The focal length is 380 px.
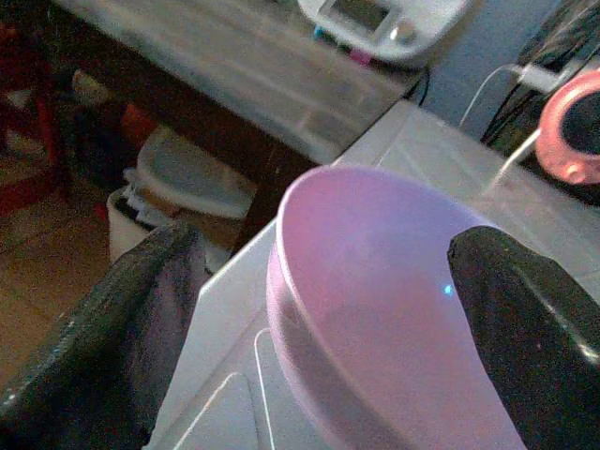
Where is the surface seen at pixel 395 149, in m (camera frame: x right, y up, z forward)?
(0.098, 0.075, 0.395)

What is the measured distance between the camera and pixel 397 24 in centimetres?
62.4

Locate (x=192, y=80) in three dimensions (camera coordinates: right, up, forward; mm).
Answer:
(-101, 133, 354)

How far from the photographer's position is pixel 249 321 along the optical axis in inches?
6.00

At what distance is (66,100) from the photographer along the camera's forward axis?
3.222 feet

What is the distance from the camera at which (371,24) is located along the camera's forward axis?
0.635 metres

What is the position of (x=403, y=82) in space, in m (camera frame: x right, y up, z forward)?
(0.175, 0.237, 0.647)

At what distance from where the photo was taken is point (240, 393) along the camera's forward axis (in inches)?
5.08

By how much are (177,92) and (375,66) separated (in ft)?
1.341

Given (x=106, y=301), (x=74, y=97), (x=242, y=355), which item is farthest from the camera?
(x=74, y=97)

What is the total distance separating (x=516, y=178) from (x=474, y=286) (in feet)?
1.619

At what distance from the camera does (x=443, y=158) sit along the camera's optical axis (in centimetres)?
44.3

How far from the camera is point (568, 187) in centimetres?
56.5

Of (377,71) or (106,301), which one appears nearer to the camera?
(106,301)

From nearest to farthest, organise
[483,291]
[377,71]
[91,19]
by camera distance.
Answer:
[483,291] < [91,19] < [377,71]

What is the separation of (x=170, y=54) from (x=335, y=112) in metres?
0.173

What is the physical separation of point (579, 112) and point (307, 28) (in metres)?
0.446

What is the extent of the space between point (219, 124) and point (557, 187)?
49.5 cm

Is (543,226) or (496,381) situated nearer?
(496,381)

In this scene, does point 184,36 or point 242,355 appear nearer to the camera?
point 242,355

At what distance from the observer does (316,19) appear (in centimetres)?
65.6

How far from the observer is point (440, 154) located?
45.2 centimetres

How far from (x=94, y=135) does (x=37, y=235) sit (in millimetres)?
297
